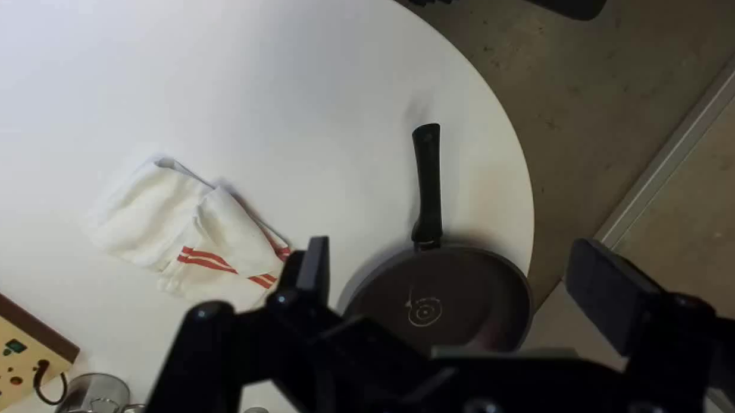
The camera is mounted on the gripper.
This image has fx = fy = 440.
**How far does the camera sit from pixel (626, 103)? Answer in centimetres.**
Approximately 162.0 centimeters.

**How far does the camera sit from pixel (113, 287)? Answer in centimetres.**
Approximately 58.2 centimeters.

**How far does the camera sit from pixel (498, 142)? Answer in centimetres.**
Approximately 59.1 centimeters.

**How far does the camera sit from pixel (450, 306)? Answer in centimetres.**
Approximately 70.5 centimeters.

